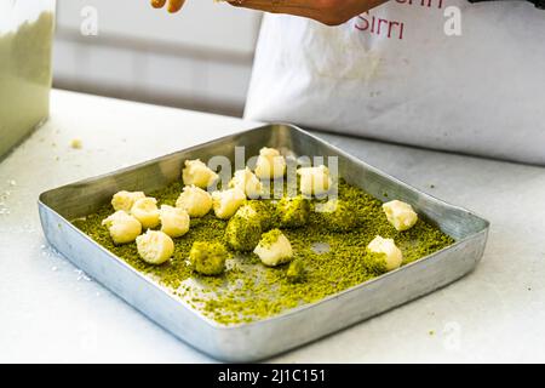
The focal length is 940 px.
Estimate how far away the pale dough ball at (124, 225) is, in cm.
111.3
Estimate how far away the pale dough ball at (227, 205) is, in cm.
119.1
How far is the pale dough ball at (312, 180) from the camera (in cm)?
124.9
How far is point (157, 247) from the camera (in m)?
1.078
